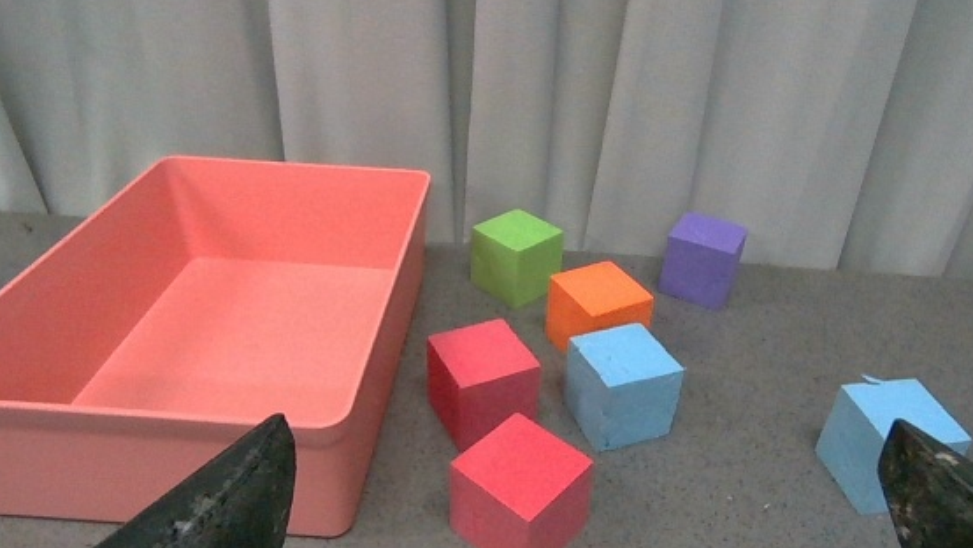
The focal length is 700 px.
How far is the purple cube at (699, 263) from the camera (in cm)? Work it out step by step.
True size ~ 8.0 cm
Edges: (690, 299), (712, 218)
Size in pixels = sqrt((712 - 690)**2 + (299 - 218)**2) = 84 px
Depth = focal length * true size / size in pixels = 700 * 8.0 / 84 = 66.7 cm
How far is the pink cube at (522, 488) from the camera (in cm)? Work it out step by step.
True size ~ 7.9 cm
Edges: (477, 546), (561, 440)
Size in pixels = sqrt((561 - 477)**2 + (546 - 440)**2) = 135 px
Depth = focal length * true size / size in pixels = 700 * 7.9 / 135 = 41.0 cm
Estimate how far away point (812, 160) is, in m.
0.661
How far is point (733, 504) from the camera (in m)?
0.458
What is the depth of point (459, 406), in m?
0.461
